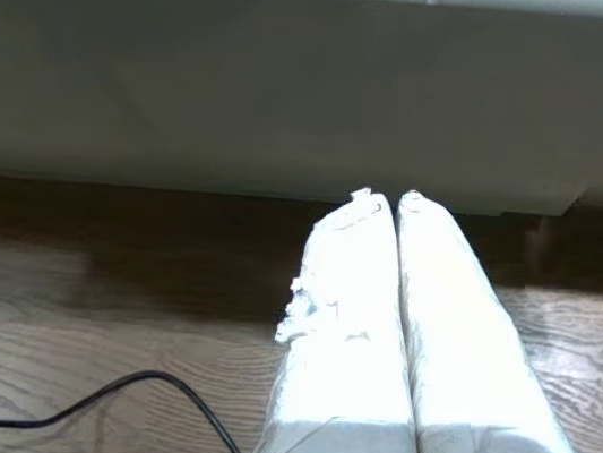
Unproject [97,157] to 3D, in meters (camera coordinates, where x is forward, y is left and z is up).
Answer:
(0.794, 0.220, 0.073)

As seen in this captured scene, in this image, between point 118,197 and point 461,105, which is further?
point 118,197

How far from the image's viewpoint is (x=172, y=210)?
936 mm

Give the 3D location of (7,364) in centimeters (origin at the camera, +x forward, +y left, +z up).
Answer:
(88.1, 35.8, -16.7)

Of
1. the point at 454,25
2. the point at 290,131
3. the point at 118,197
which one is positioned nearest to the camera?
the point at 454,25

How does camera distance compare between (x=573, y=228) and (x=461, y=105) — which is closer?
(x=461, y=105)

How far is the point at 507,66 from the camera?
533 mm

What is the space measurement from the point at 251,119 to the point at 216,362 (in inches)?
13.17

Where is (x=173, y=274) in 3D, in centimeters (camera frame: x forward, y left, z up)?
(90.8, 16.0, -6.1)

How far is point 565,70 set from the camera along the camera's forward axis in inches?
20.77

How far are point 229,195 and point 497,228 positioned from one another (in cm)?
34.2

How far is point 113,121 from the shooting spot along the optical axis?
0.698 m

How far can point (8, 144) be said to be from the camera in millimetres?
786

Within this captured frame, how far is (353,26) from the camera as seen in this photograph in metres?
0.508

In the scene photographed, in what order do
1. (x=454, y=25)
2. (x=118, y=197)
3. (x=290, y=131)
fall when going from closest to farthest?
(x=454, y=25)
(x=290, y=131)
(x=118, y=197)

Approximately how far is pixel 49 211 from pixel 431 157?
513 mm

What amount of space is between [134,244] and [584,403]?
0.583 metres

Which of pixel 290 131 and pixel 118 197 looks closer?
pixel 290 131

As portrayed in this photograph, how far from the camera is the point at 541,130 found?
625 millimetres

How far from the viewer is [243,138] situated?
2.328ft

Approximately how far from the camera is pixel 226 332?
2.889ft

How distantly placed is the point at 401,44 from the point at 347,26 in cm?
4.2

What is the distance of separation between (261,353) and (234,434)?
9.9cm
